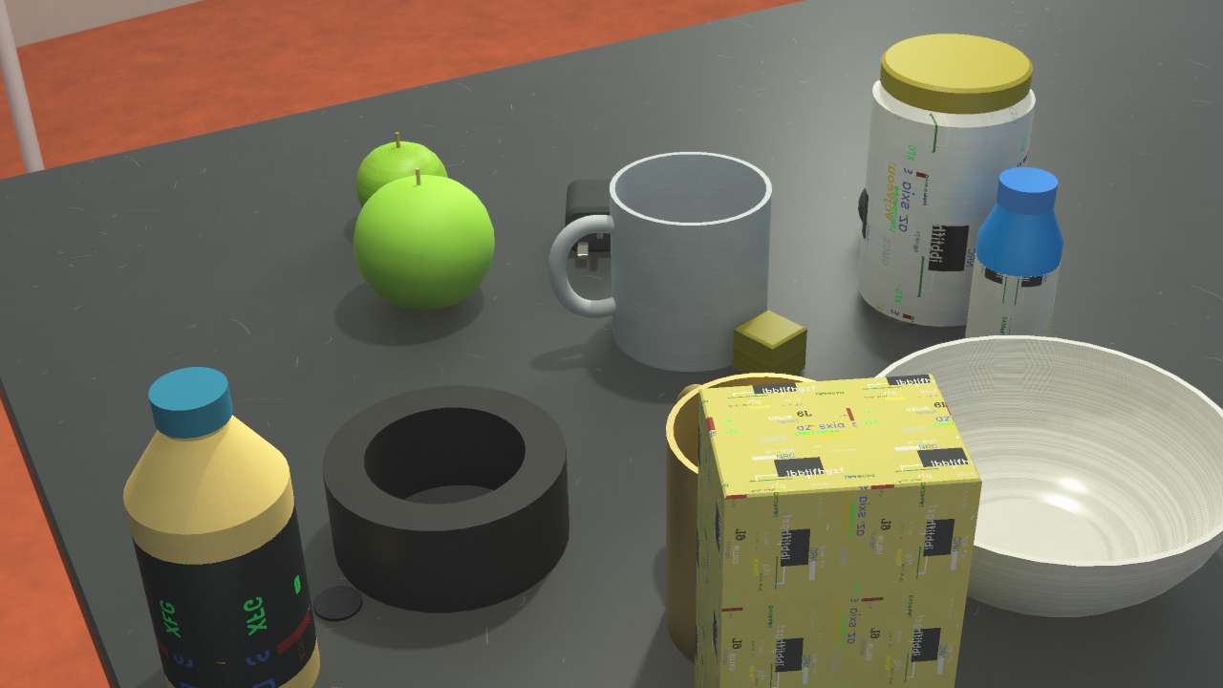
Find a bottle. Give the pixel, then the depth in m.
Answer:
(1017, 258), 0.819 m

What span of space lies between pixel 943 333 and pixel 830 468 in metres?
0.390

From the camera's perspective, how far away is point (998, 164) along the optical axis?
0.849 metres

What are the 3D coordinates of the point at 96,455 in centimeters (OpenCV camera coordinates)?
(-27.1, 5.8, 82.0)

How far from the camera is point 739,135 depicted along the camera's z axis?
1137mm

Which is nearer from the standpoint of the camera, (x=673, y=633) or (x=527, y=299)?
(x=673, y=633)

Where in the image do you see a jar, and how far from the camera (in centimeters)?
(938, 170), 84.8 centimeters

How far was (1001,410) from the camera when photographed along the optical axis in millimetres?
784

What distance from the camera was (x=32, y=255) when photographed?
100.4 centimetres

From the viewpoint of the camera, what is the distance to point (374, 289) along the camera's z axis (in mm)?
918

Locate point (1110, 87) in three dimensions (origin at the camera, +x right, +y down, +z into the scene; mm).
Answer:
(383, -197, 1196)

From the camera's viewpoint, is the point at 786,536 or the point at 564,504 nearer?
the point at 786,536

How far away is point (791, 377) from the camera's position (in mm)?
682

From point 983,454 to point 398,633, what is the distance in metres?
0.302

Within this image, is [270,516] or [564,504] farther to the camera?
[564,504]

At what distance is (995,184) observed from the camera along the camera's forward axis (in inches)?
33.68

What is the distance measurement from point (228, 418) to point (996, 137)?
447mm

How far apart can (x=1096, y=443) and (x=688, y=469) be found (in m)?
0.252

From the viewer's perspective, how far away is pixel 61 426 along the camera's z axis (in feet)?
2.764
